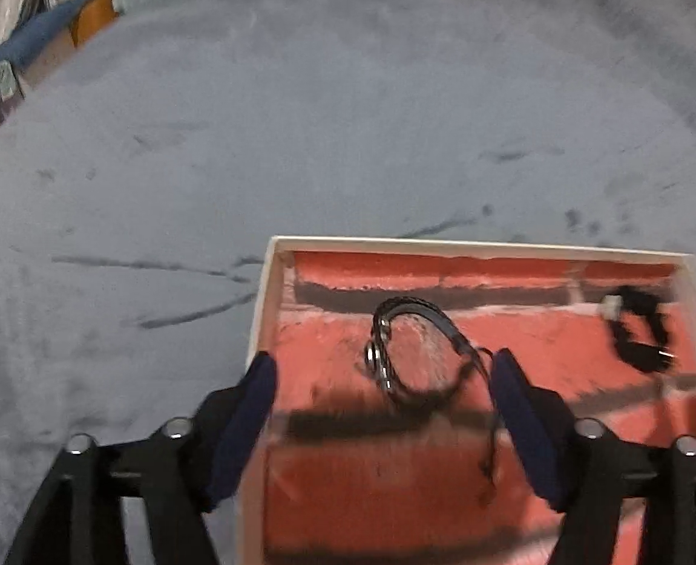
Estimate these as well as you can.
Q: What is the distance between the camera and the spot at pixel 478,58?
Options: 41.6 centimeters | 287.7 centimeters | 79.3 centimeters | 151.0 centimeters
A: 41.6 centimeters
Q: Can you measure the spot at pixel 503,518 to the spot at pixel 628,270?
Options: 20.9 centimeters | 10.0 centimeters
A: 20.9 centimeters
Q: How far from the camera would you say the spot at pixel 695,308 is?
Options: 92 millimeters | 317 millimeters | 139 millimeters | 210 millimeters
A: 210 millimeters
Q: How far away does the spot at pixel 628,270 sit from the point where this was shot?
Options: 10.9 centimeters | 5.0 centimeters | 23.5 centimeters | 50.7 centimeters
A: 23.5 centimeters
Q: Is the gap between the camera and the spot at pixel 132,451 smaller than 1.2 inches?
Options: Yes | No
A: No
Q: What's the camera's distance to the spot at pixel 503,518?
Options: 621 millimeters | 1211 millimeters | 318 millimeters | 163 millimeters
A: 163 millimeters
